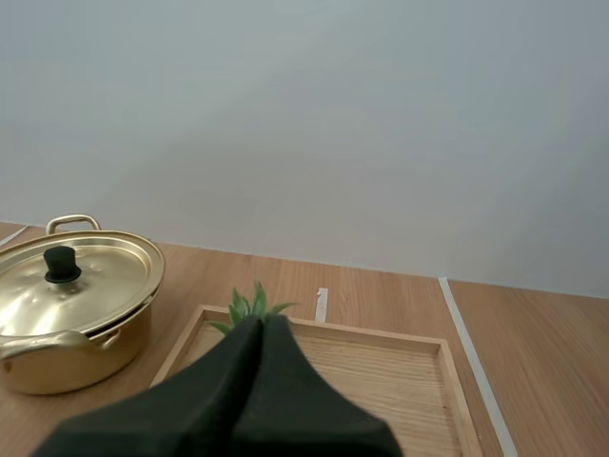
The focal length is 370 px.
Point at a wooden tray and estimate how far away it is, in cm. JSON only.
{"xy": [401, 376], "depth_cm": 34.7}
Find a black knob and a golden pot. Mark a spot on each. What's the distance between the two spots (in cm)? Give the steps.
Black knob: at (60, 257), depth ≈ 31.4 cm
Golden pot: at (79, 289), depth ≈ 31.7 cm
Difference in the image plane ≈ 3.2 cm
Depth difference = 31.7 - 31.4 = 0.3 cm
Total distance = √(difference in the image plane² + depth difference²) = √(3.2² + 0.3²) = 3.2 cm
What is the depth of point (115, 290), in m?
0.32
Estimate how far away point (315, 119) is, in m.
0.43
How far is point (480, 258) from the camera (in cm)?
49.8
